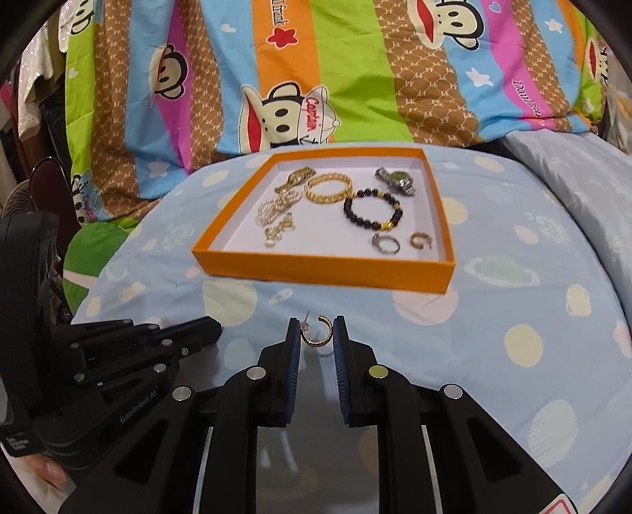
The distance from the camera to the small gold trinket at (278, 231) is 242 millimeters.
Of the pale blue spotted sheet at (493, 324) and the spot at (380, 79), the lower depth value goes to the pale blue spotted sheet at (493, 324).
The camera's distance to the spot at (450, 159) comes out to 299 millimeters.
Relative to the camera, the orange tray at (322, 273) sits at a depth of 171 millimeters.
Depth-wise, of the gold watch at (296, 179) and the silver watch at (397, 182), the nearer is the silver watch.
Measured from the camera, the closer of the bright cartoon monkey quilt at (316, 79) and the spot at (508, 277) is the spot at (508, 277).
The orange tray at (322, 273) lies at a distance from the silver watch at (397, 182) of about 146 millimeters.
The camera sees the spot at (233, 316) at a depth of 181 millimeters.
